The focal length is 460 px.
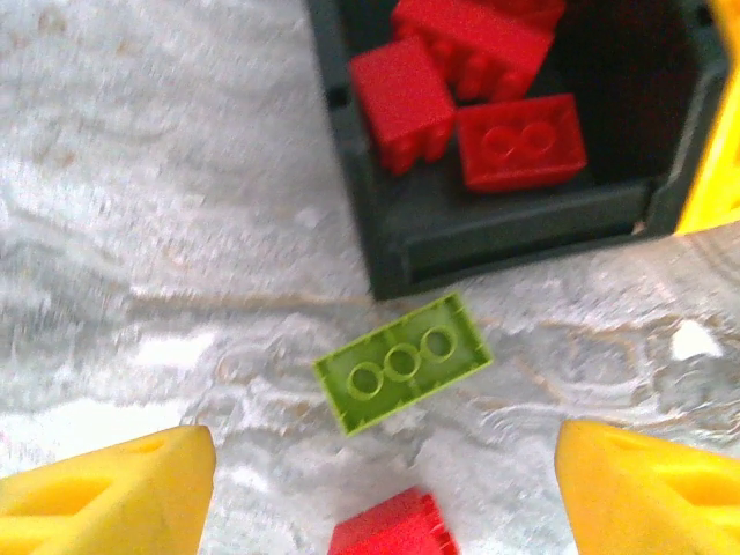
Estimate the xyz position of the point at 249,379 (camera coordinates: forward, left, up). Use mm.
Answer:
(198, 55, -44)

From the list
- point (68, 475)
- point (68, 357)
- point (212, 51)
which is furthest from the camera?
point (212, 51)

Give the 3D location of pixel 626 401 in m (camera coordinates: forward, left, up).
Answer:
(0.194, -0.108, -0.053)

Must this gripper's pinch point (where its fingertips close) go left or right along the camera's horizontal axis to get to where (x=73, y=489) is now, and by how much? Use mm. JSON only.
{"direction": "left", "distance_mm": 49}

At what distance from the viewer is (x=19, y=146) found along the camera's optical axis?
21.7cm

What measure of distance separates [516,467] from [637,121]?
144 mm

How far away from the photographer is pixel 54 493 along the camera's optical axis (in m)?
0.070

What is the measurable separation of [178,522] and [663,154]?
175mm

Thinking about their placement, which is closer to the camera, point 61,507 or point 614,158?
point 61,507

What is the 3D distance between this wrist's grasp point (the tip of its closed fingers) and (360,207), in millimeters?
78

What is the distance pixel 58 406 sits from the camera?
0.648ft

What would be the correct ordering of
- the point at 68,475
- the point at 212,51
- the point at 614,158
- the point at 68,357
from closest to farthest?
the point at 68,475
the point at 614,158
the point at 68,357
the point at 212,51

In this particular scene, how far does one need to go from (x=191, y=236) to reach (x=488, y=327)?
141mm

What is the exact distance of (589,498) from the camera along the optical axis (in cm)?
7.9

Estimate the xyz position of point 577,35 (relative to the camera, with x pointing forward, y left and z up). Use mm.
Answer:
(189, -85, 102)

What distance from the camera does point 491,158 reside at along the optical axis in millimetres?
188

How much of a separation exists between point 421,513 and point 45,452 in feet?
0.536

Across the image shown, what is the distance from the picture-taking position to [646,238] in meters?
0.173

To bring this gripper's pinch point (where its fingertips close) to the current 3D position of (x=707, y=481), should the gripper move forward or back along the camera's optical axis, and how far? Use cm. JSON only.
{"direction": "back", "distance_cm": 2.4}

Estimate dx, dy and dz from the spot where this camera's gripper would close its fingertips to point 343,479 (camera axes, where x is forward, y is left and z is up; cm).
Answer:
(9.8, 1.5, -5.0)

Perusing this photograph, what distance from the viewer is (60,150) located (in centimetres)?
21.6

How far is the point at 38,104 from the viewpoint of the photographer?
0.721ft

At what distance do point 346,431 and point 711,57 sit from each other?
16.9 cm

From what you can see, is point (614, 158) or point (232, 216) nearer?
point (614, 158)

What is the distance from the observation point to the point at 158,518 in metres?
0.073

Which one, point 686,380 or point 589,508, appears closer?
point 589,508

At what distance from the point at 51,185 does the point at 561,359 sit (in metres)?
0.249
